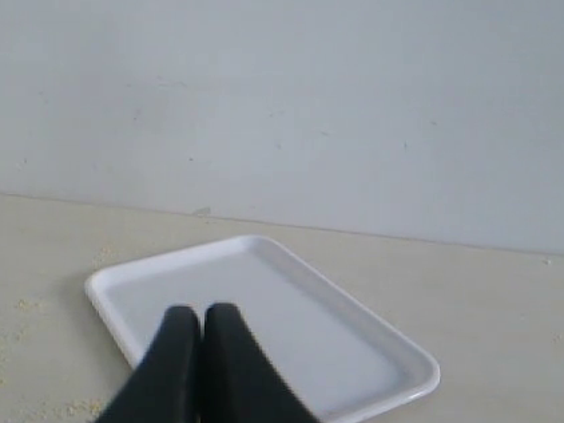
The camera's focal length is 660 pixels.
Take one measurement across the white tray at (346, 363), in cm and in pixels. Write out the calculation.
Actual size: about 29.6 cm
Edges: (103, 270), (439, 381)
Apparent size = sqrt((439 - 103)^2 + (381 - 270)^2) = 354 px
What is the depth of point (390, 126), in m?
0.633
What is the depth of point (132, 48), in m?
0.674
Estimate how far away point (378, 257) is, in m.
0.642
